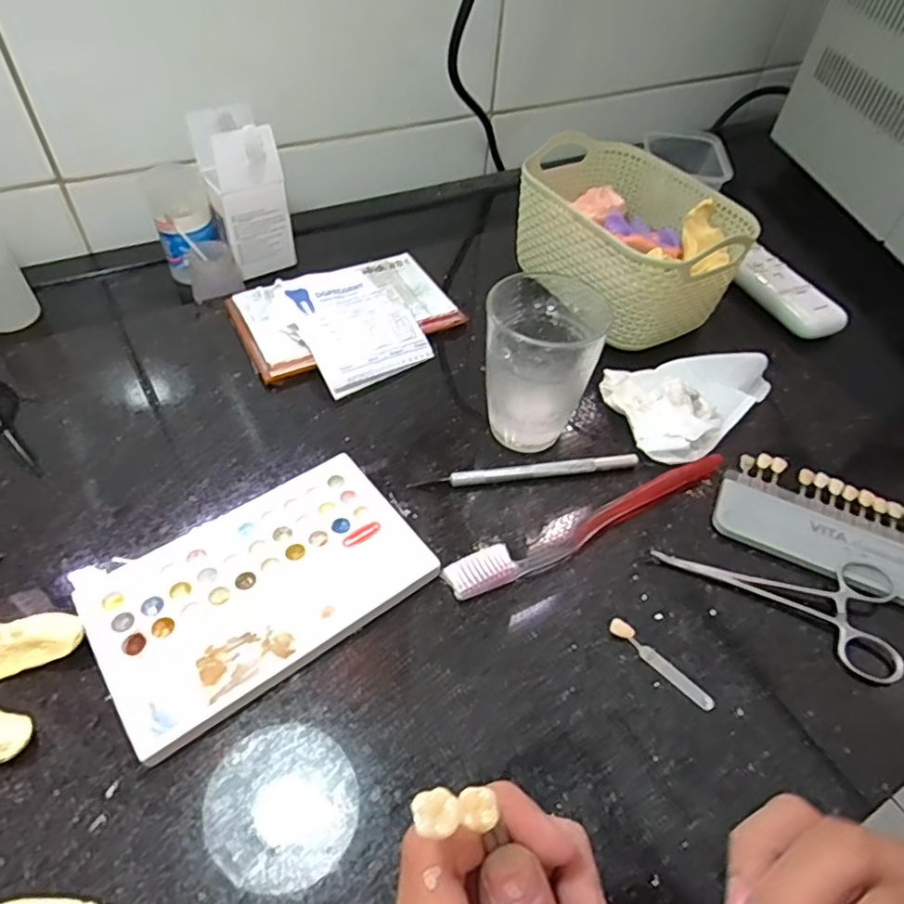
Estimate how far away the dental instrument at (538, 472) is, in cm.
36.9
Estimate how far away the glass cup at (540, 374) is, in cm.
37.0
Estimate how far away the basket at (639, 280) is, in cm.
47.5
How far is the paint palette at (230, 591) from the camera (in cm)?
30.8
